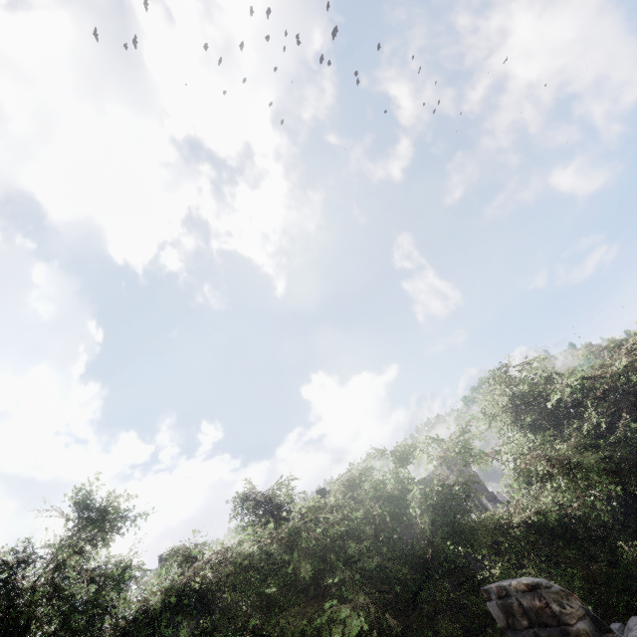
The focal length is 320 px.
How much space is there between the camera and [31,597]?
213 inches

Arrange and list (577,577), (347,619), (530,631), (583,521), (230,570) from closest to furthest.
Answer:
(530,631) < (347,619) < (230,570) < (577,577) < (583,521)

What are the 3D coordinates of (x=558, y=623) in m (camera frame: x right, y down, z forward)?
(3.07, 3.89, 4.07)

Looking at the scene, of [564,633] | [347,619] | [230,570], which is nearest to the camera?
[564,633]

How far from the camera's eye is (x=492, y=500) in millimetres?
21859

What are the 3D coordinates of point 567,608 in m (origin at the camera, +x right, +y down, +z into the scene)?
(3.15, 3.67, 4.03)

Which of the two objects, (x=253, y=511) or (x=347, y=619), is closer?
(x=347, y=619)

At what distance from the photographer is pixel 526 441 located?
13.0 meters

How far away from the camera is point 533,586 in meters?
4.31

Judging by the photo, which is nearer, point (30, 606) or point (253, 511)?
point (30, 606)

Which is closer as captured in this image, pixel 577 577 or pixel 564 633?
pixel 564 633

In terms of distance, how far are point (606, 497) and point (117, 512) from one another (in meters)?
15.0

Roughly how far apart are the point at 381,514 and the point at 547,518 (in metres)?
6.51

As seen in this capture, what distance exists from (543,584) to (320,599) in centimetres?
397

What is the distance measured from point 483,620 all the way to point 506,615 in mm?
6481

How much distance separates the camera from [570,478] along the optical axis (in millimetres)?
8984

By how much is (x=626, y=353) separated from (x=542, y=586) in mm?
8824

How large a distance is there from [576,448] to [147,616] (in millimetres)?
11914

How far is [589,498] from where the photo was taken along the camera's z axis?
10938 mm

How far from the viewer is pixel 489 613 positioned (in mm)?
9438

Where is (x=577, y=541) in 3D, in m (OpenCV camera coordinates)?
(9.46, 8.16, 11.62)

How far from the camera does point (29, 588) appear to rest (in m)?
5.74

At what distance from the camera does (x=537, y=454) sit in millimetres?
10117
